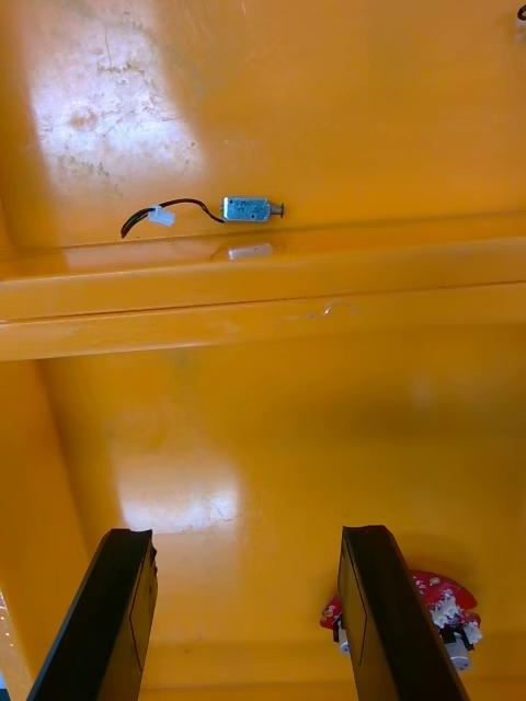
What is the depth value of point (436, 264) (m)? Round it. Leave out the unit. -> 0.15
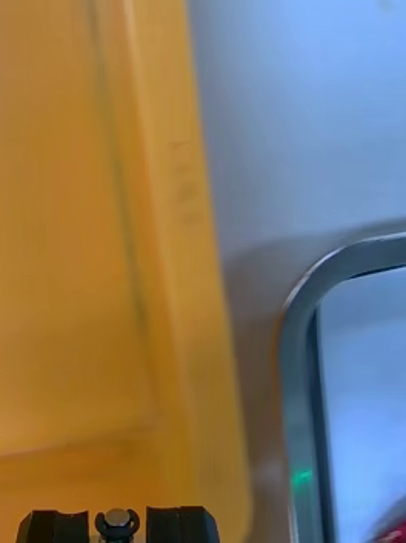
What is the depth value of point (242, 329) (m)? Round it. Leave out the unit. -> 0.25
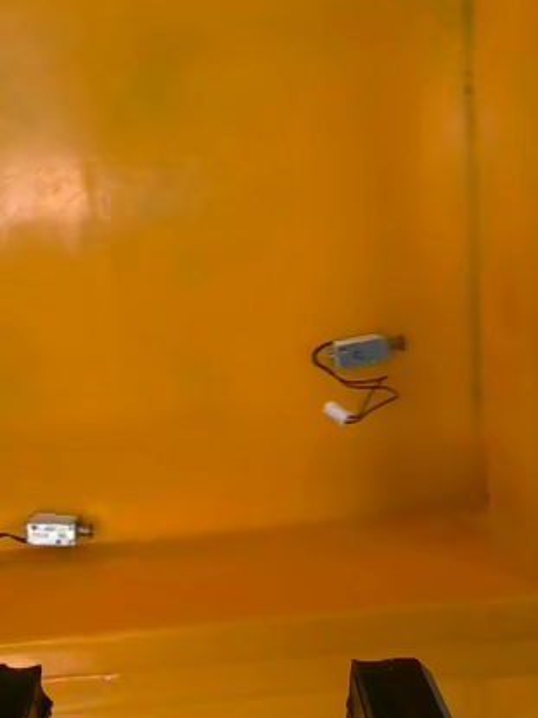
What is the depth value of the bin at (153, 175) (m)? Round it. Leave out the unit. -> 0.27
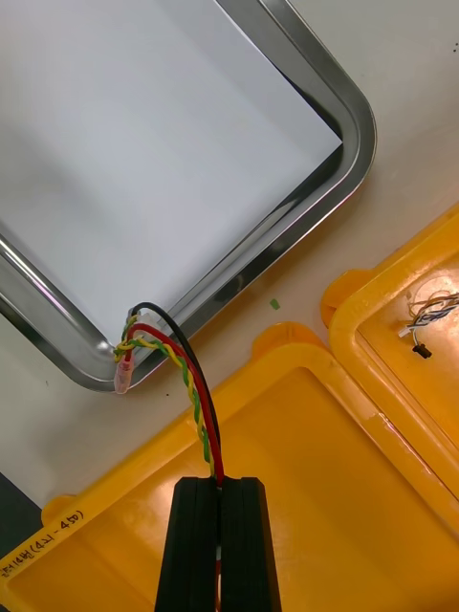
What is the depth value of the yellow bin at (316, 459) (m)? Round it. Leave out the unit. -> 0.30
